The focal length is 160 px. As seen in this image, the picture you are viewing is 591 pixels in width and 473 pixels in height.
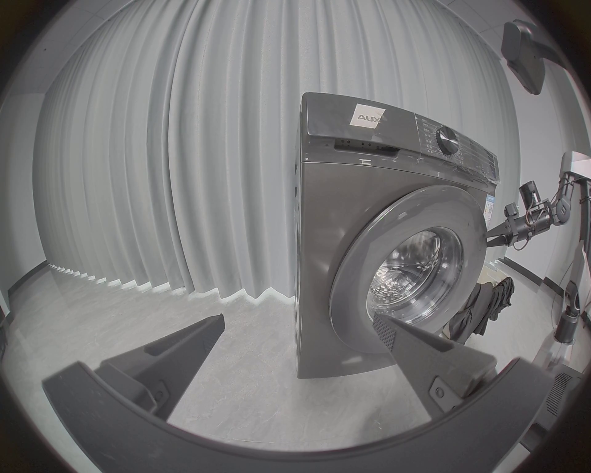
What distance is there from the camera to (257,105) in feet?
2.066

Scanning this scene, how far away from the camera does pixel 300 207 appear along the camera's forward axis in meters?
0.278

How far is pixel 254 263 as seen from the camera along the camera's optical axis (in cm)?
88.0

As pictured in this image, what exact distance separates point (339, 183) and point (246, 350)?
2.479ft

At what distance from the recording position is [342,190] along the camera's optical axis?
10.30 inches

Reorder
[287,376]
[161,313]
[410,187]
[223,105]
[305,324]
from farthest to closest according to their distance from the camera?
[161,313] > [223,105] > [287,376] > [305,324] > [410,187]

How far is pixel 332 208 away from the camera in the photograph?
0.898ft

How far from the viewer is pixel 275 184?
75.1cm

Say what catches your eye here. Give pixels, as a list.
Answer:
- pleated curtain (154,154)

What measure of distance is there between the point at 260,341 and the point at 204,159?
35.92 inches

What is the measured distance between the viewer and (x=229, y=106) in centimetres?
59.9

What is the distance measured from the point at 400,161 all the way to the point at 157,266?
133.4cm

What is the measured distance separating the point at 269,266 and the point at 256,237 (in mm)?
190

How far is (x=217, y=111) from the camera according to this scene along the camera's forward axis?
2.025 ft

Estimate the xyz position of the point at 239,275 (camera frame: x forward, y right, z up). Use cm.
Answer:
(95.1, -34.8, -24.7)

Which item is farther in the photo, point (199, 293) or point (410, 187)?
point (199, 293)

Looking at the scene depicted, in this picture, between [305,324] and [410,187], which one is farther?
[305,324]

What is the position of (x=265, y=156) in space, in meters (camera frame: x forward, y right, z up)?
(0.712, -0.141, 0.379)
